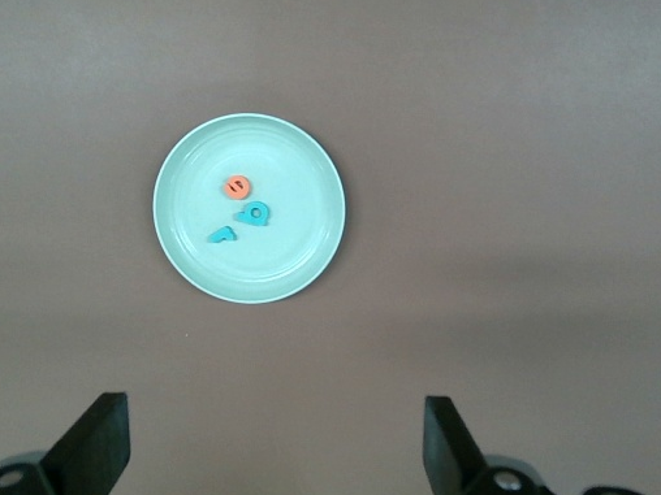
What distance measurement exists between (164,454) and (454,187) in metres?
0.46

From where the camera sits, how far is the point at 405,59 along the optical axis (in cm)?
51.1

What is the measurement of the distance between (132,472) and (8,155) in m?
0.40

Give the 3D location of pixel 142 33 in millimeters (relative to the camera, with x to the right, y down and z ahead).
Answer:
(-194, -222, 501)

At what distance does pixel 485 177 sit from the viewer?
538 mm

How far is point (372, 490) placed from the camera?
24.19 inches

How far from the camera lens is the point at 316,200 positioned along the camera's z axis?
0.53 m

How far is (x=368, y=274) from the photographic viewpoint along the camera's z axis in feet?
1.83

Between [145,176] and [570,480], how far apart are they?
60.3 cm

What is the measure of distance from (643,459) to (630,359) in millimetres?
127

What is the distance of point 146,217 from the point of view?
0.54m

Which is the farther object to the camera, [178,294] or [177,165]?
[178,294]

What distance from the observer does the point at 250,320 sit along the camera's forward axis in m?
0.57

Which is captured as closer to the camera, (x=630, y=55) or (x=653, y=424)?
(x=630, y=55)

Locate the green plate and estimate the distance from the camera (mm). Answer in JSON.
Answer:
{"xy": [299, 159], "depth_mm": 523}

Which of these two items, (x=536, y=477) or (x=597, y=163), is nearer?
(x=597, y=163)

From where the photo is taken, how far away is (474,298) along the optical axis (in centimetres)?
56.5

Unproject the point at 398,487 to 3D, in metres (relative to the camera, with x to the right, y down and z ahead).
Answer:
(0.081, 0.286, 0.614)
